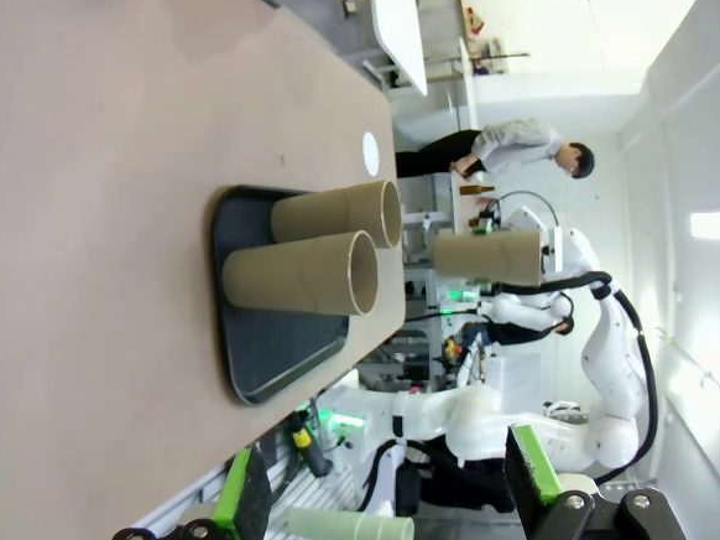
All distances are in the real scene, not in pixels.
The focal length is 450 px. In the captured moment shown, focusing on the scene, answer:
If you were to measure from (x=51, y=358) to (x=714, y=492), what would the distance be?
377.6cm

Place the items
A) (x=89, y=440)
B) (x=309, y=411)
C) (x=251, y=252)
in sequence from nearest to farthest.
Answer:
1. (x=89, y=440)
2. (x=251, y=252)
3. (x=309, y=411)

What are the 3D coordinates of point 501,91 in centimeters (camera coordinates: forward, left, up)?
(360.6, -123.4, 159.3)

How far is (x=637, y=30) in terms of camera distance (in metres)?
3.177

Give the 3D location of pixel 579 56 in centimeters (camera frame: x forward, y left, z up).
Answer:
(346.8, -200.0, 200.3)

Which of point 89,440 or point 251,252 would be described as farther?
point 251,252

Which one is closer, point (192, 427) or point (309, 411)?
point (192, 427)

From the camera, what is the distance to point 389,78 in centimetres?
363.1

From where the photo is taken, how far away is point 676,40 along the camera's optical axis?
8.977 ft

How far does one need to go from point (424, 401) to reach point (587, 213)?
421.9 cm

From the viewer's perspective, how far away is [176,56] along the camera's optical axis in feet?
1.345

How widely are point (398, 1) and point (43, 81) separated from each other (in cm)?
129.6

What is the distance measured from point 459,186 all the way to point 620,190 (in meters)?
2.960

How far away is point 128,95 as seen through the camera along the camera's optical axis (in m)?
0.356

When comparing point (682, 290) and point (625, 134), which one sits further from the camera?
point (625, 134)

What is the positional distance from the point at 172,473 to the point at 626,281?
506.2 centimetres

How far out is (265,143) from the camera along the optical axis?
58.1 cm

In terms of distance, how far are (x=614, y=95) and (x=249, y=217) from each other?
398.5 cm

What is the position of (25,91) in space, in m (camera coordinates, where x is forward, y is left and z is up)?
(0.251, 0.252, 0.139)

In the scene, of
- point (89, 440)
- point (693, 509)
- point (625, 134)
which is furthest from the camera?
point (625, 134)

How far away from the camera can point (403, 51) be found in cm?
130.4

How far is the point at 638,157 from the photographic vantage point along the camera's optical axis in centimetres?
389.3

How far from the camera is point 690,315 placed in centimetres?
297.9
